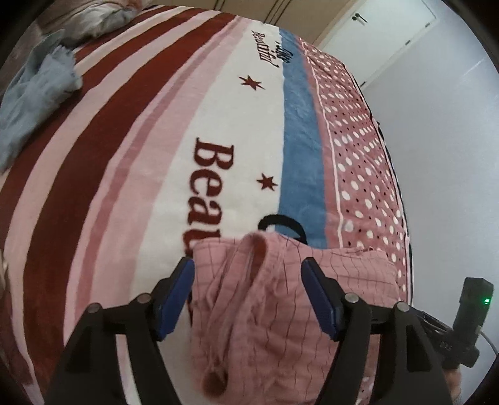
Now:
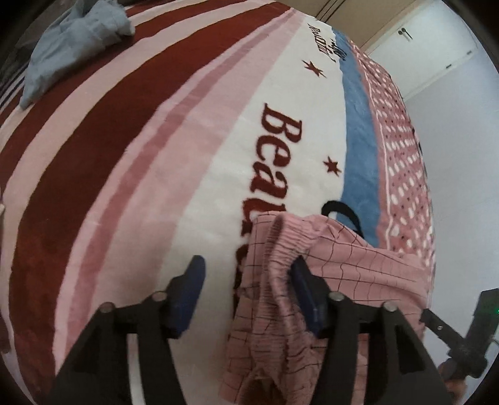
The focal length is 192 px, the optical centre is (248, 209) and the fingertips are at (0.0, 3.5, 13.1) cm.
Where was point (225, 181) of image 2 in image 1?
[167, 219]
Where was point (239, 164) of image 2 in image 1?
[176, 203]
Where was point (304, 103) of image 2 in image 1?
[237, 126]
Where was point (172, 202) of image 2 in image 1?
[129, 244]
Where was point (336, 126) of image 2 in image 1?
[272, 139]
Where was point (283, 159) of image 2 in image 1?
[215, 189]
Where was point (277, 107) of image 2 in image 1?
[208, 138]
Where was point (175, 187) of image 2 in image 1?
[129, 232]
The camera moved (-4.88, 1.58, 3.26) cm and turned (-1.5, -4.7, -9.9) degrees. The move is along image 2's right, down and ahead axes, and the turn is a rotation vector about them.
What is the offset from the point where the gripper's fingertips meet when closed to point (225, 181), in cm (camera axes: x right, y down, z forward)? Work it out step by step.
Match in image 1: (167, 219)
Lens distortion: too large to triangulate
Depth ≈ 15.5 cm
Right of the camera = (x − centre x) × depth / focal length = (225 − 248) × 15.5 / 192 = -1.9 cm
Down from the camera = (y − centre y) × depth / focal length = (181 − 209) × 15.5 / 192 = -2.3 cm
Offset = (right, down, depth) − fingertips = (-1.9, -2.3, 15.5) − (0.0, 3.5, 13.1) = (-1.9, -5.8, 2.4) cm
If I closed now, would that point be between the fingertips? no
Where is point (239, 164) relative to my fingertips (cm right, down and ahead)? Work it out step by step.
Match in image 1: (176, 203)
Lens distortion: too large to triangulate
Depth ≈ 16.4 cm
Right of the camera = (x − centre x) × depth / focal length = (239 − 248) × 16.4 / 192 = -0.8 cm
Down from the camera = (y − centre y) × depth / focal length = (164 − 209) × 16.4 / 192 = -3.8 cm
Offset = (right, down, depth) − fingertips = (-0.8, -3.8, 16.4) − (0.0, 3.5, 13.1) = (-0.8, -7.3, 3.3) cm
If I closed now, would that point be between the fingertips? no
